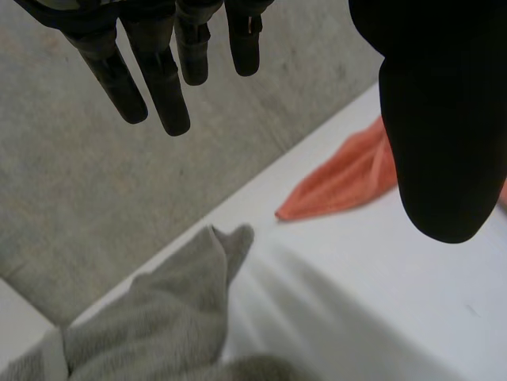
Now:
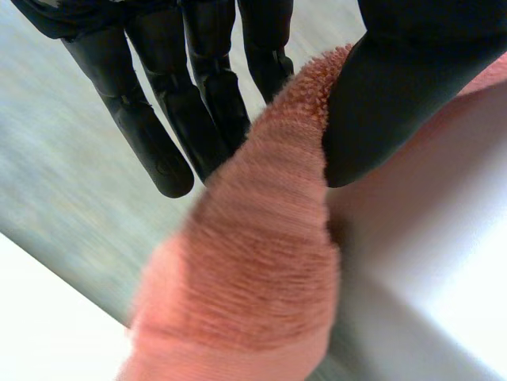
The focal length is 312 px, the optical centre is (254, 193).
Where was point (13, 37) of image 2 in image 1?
out of view
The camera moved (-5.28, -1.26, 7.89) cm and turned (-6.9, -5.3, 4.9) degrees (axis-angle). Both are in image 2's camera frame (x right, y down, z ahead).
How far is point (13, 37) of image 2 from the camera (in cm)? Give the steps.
Match in image 1: out of view, so can't triangulate
Depth ≈ 42.1 cm
